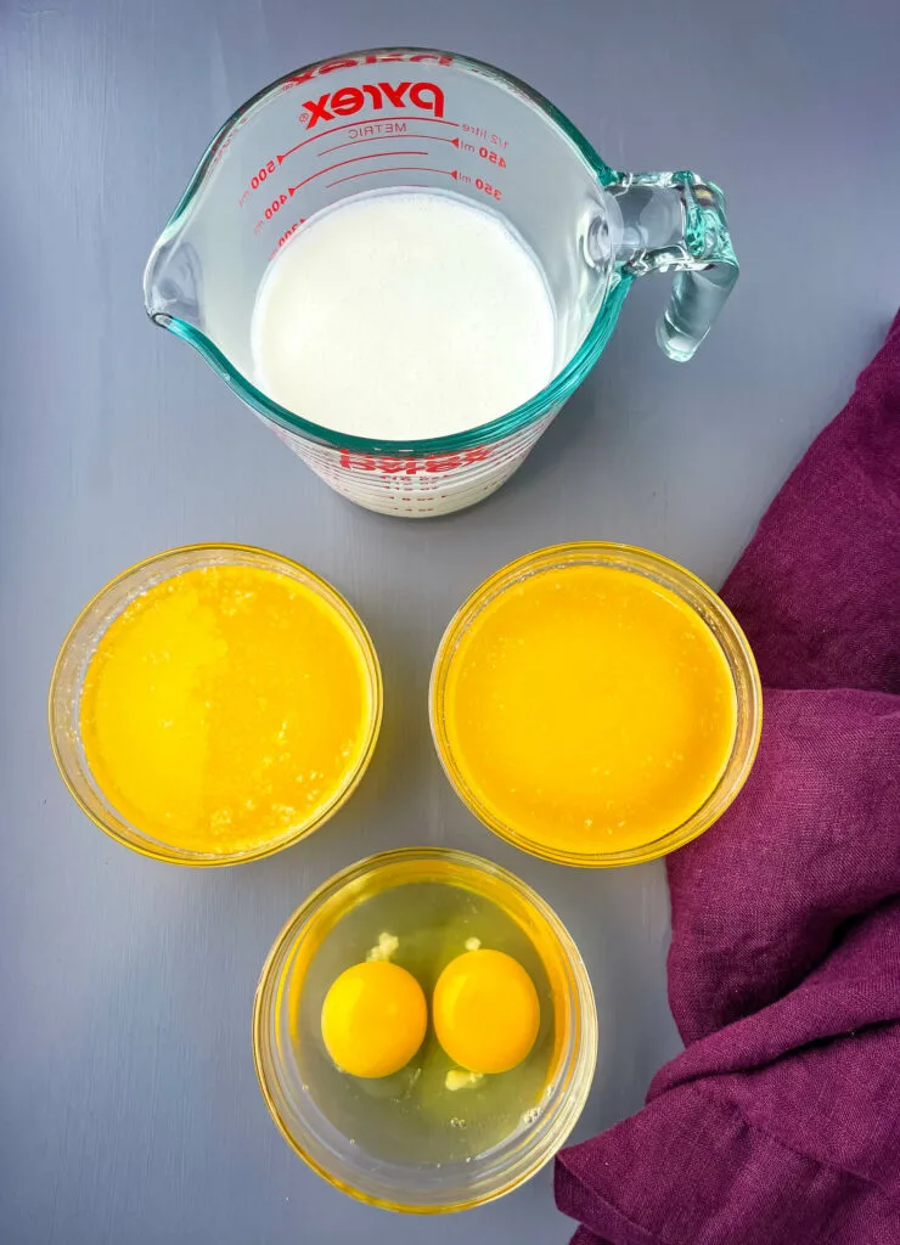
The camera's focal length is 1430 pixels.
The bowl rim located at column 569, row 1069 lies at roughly 45.7 cm from the camera.
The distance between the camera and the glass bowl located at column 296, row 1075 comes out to 46.6 cm.
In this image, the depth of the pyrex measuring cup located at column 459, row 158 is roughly 42.2 cm.
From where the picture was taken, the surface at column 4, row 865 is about 47.3 cm away.
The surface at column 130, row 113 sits 49.4 cm from the camera.
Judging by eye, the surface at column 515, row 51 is 49.3 cm from the camera.
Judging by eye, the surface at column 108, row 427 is 48.5 cm from the camera.
